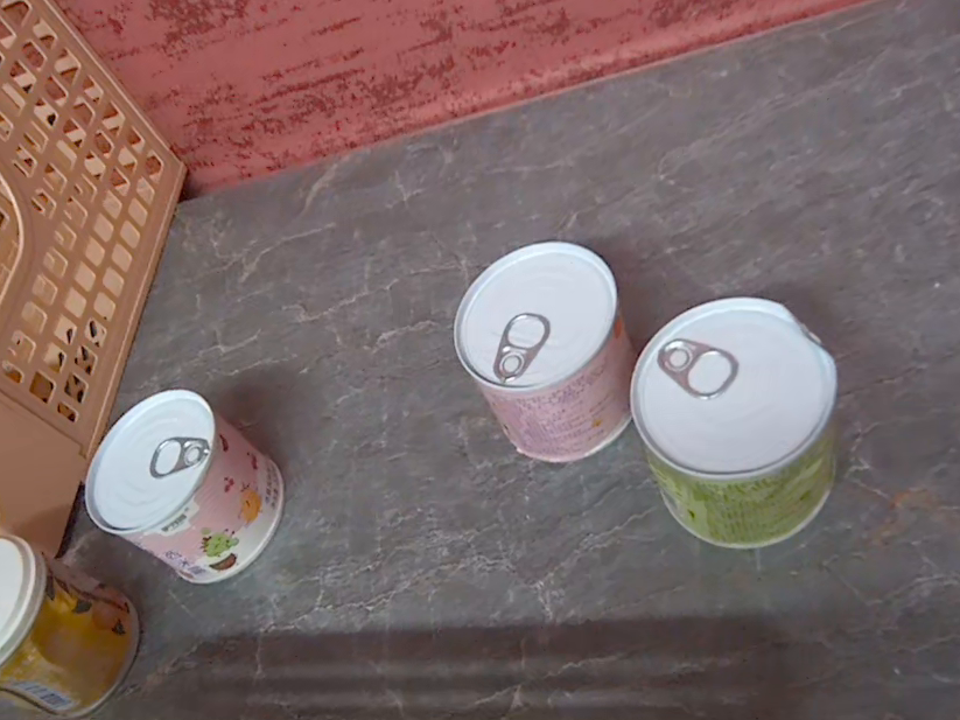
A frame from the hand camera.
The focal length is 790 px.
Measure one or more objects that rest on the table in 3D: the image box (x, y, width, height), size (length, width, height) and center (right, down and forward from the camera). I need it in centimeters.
- green can: [631, 298, 205, 250], [7.6, 7.1, 6.0], [10.5, 3.2, 31.7] cm
- pink can: [84, 390, 199, 193], [7.4, 7.1, 6.0], [-14.6, 7.0, 40.9] cm

